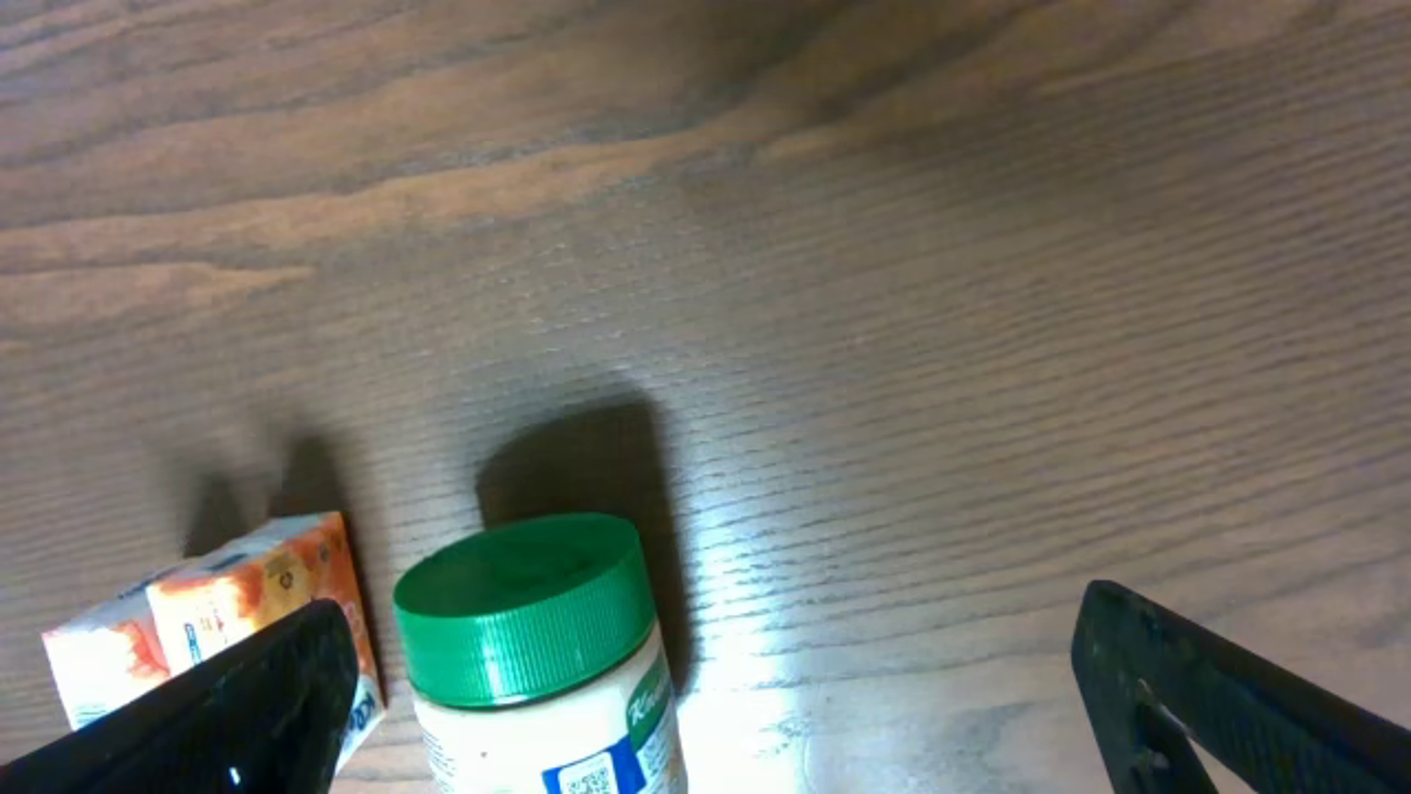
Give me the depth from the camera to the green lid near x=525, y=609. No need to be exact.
Its depth is about 0.16 meters.

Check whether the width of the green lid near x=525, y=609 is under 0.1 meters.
Yes.

